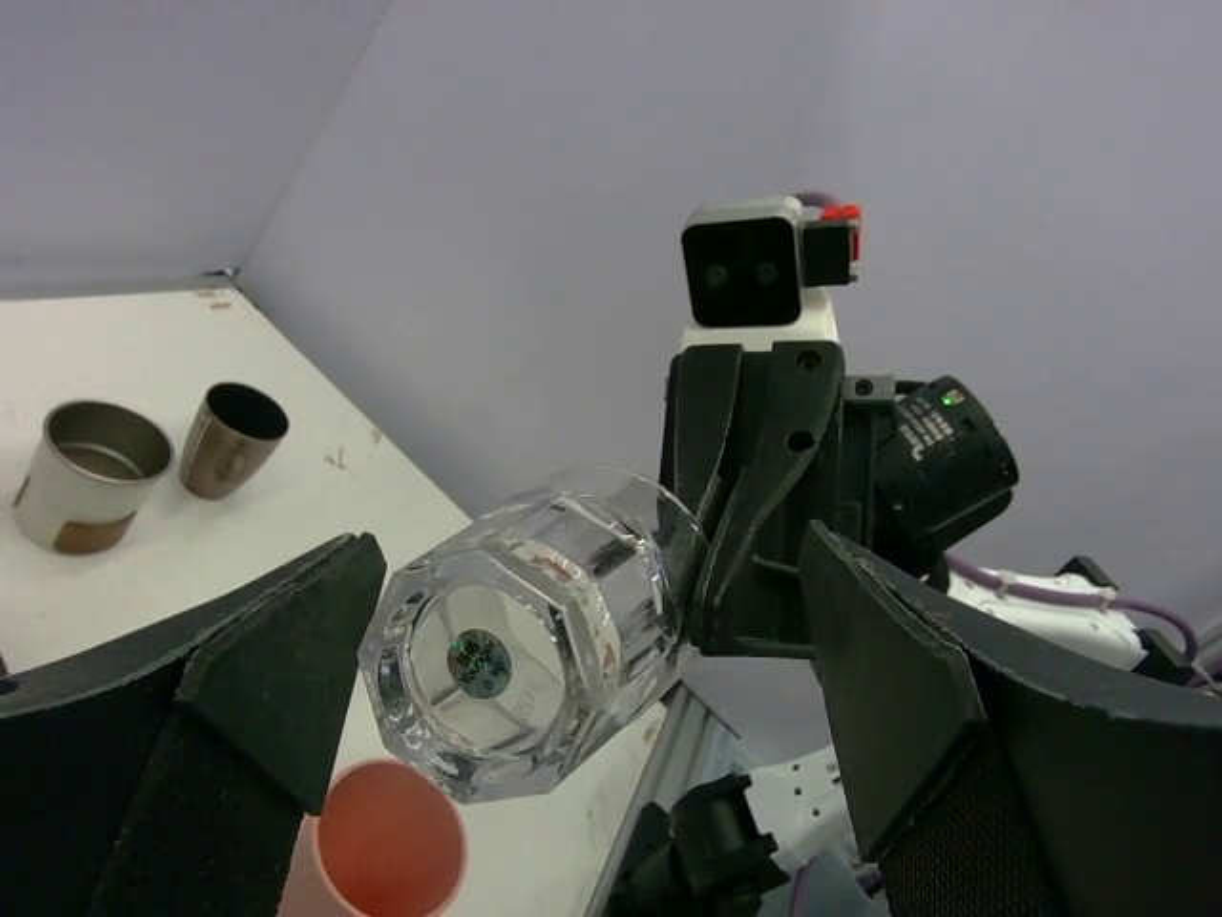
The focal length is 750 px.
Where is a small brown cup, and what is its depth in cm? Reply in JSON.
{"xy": [239, 428], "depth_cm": 60.8}
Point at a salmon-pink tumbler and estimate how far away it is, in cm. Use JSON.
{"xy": [384, 851], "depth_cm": 42.8}
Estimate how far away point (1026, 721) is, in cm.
6.9
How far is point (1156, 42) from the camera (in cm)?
60.8
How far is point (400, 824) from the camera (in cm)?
42.5
